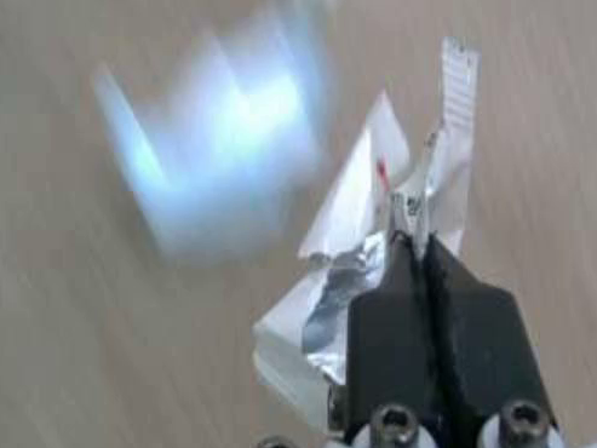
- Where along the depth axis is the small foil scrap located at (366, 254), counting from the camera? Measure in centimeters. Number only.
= 14.8
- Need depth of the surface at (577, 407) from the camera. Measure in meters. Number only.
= 0.255
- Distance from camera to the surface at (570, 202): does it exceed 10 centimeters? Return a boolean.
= true
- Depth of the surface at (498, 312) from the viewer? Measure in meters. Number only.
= 0.114
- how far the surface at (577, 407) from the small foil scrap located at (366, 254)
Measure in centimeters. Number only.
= 16.4
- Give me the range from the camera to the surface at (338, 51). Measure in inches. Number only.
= 13.6
